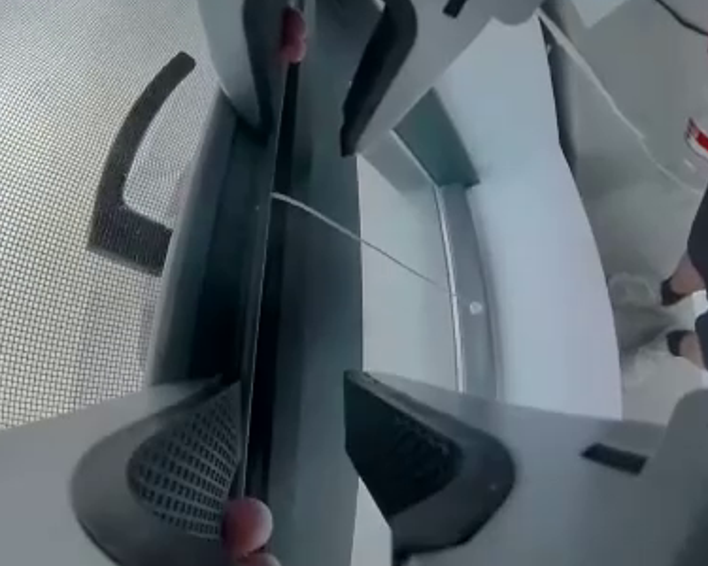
Pixel column 544, row 149 is how far from the camera?
A: 228.1 cm B: 65.7 cm C: 122.4 cm D: 35.2 cm
B: 65.7 cm
Depth reading at pixel column 395, row 74?
A: 1.8 cm B: 10.1 cm C: 3.2 cm D: 5.7 cm
B: 10.1 cm
need distance pixel column 253, row 236 to pixel column 438, row 191
A: 77.0 cm B: 52.2 cm
A: 77.0 cm
What's the camera depth reading for pixel column 253, row 236?
A: 7.0 cm B: 4.0 cm C: 2.2 cm D: 12.5 cm
D: 12.5 cm
Pick the nearer of pixel column 399, row 106 and pixel column 208, row 429.
A: pixel column 399, row 106 B: pixel column 208, row 429
B: pixel column 208, row 429
Find the distance between pixel column 438, row 191 and the camera.
A: 37.9 cm B: 79.6 cm
B: 79.6 cm
